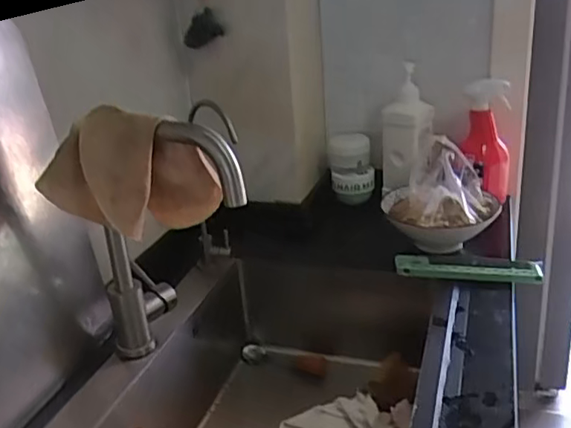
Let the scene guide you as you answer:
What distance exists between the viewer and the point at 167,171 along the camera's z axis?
0.670 metres

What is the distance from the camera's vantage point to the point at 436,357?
0.754 meters

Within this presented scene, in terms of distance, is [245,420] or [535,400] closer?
[245,420]

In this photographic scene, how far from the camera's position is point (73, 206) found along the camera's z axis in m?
0.675

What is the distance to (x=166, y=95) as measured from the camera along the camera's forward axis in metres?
1.021

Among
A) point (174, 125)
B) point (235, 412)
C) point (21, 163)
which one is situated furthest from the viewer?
point (235, 412)

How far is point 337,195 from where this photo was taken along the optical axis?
114.1cm

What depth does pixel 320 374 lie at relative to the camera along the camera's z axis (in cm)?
100.9

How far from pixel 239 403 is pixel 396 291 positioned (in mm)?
357

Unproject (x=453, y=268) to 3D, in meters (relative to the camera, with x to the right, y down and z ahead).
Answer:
(0.261, 0.085, 0.925)

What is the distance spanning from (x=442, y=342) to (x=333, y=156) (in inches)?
18.78

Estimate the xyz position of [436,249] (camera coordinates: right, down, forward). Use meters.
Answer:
(0.248, 0.058, 0.984)

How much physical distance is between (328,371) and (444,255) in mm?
279

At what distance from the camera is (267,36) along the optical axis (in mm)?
1084

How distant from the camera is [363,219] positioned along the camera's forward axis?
1139mm

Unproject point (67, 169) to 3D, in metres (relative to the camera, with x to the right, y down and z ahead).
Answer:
(-0.246, -0.050, 0.671)

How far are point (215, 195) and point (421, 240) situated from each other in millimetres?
407

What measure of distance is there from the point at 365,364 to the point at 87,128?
1.979 feet

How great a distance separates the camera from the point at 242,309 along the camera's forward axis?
1.064m

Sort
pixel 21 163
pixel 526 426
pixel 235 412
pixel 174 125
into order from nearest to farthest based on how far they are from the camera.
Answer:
pixel 174 125
pixel 21 163
pixel 235 412
pixel 526 426

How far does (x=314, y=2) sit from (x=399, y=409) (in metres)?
0.716

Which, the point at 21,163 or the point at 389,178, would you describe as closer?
the point at 21,163

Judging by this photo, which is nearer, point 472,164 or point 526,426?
point 472,164
